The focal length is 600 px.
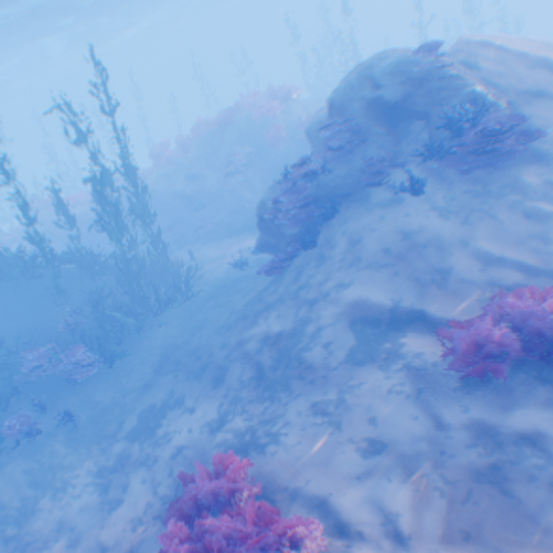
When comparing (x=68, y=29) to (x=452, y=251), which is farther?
(x=68, y=29)

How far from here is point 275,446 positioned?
984 centimetres

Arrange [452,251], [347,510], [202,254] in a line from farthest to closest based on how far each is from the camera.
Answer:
[202,254]
[452,251]
[347,510]

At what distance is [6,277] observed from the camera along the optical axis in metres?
17.9

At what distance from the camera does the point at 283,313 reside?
1262 cm

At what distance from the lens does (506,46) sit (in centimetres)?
1497

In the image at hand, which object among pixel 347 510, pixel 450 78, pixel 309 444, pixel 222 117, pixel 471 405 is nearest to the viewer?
pixel 347 510

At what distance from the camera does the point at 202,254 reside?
2301cm

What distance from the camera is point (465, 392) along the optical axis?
901 centimetres

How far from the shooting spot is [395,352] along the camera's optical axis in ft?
33.4

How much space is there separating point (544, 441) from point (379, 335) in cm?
328

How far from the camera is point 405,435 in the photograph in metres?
8.81

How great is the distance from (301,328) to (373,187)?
11.8 ft

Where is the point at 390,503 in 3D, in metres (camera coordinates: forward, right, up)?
(8.02, 1.48, -3.04)

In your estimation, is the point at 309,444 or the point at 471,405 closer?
the point at 471,405

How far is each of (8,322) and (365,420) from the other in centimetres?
1218

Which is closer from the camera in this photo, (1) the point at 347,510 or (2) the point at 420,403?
(1) the point at 347,510

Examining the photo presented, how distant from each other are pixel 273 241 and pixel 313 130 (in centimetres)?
396

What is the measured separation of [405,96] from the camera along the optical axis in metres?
14.0

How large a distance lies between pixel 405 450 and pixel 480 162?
6.10 m

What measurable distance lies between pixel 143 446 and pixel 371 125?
28.5ft

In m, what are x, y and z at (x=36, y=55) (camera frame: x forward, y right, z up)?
(50.62, -20.30, 18.32)

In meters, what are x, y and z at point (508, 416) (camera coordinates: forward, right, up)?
(8.48, 3.02, -1.93)
